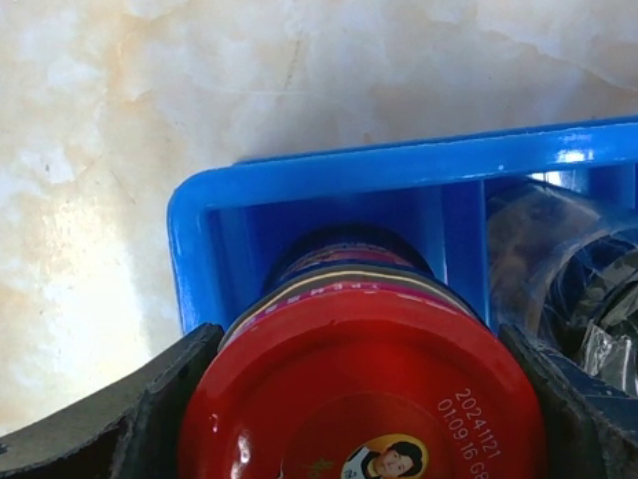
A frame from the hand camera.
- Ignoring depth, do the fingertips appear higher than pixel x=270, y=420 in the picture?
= yes
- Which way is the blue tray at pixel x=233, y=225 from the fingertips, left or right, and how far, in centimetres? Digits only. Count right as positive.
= -3.8
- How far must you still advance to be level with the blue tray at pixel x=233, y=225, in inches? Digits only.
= 1.5
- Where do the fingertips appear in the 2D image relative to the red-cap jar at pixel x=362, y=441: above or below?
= above
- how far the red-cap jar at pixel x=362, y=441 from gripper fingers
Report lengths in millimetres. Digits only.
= 49
